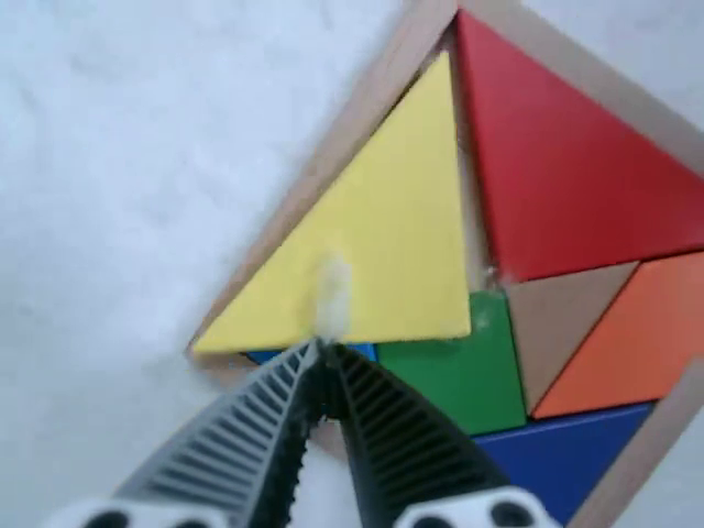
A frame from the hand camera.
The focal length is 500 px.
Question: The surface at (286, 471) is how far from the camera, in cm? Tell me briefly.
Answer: I'd estimate 9.6 cm.

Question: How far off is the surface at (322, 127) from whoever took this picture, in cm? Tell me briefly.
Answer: I'd estimate 12.4 cm.

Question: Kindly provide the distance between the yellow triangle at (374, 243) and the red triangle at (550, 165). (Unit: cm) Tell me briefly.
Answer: Close to 4.6 cm.

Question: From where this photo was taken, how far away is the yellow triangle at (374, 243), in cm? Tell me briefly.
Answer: About 12.2 cm.

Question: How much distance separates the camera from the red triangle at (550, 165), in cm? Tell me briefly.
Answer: I'd estimate 12.0 cm.

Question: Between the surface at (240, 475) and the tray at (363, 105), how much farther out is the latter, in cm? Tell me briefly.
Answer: Just about 3.5 cm.

